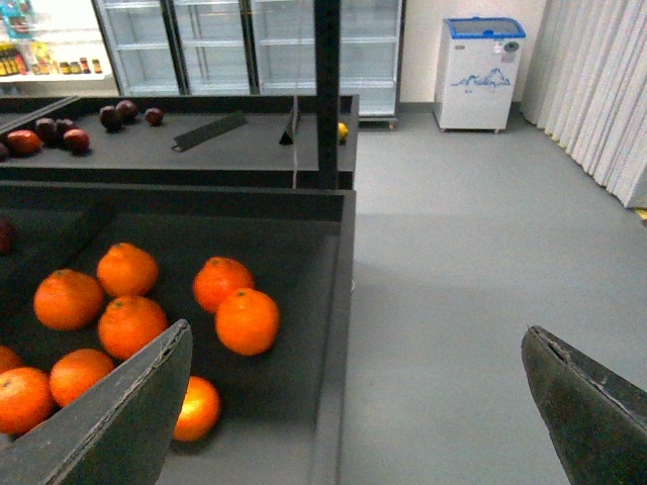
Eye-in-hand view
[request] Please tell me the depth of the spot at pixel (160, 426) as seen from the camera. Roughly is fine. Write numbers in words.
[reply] eighty-three millimetres
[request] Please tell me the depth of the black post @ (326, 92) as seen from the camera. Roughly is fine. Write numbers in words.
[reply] eight hundred six millimetres
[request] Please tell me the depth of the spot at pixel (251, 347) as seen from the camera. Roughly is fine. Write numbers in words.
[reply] five hundred sixty-five millimetres
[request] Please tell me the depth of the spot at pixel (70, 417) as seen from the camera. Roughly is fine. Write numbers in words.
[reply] sixty-seven millimetres
